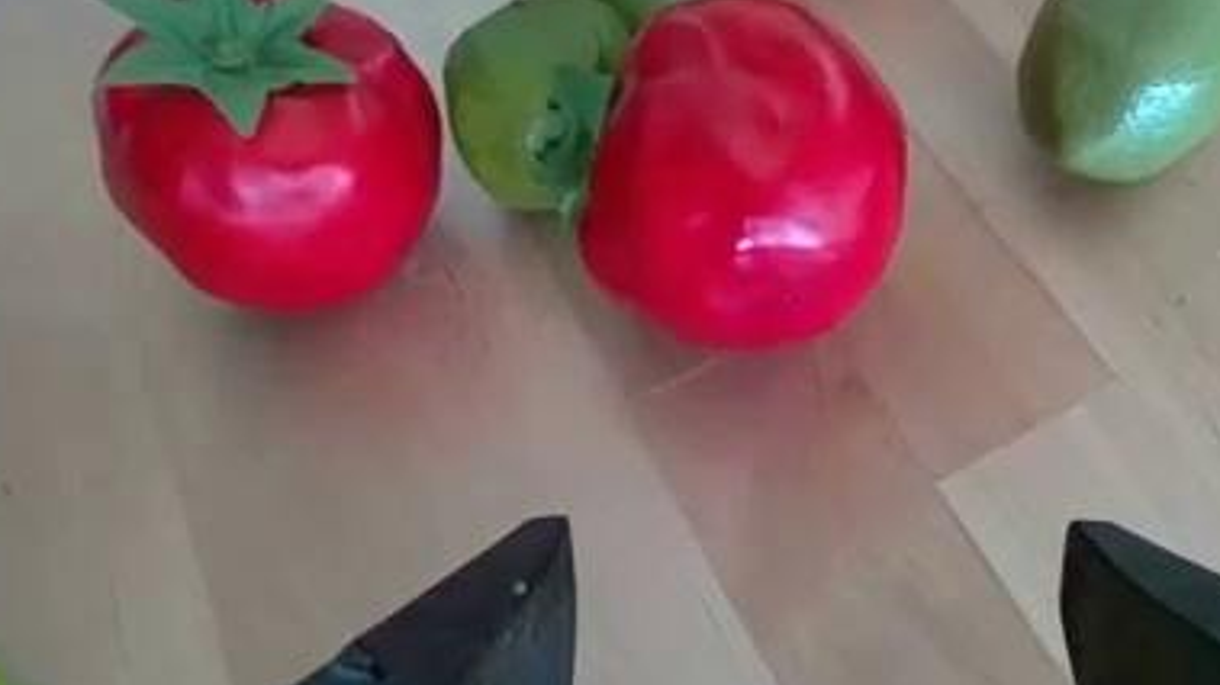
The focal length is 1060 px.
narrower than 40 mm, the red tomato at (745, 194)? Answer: no
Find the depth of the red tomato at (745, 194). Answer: Estimated at 187 mm.
